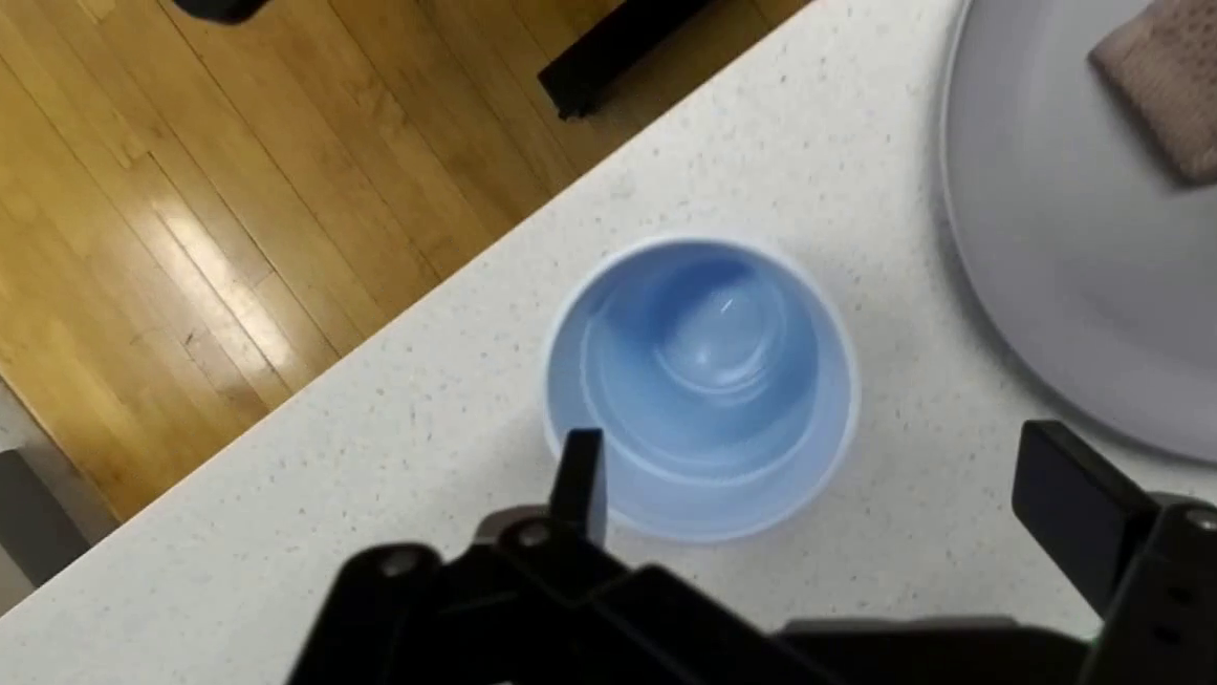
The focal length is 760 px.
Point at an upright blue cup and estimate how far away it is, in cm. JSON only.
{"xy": [702, 389], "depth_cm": 33.7}
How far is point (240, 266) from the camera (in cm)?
129.8
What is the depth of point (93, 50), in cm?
124.4
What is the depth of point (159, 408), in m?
1.383
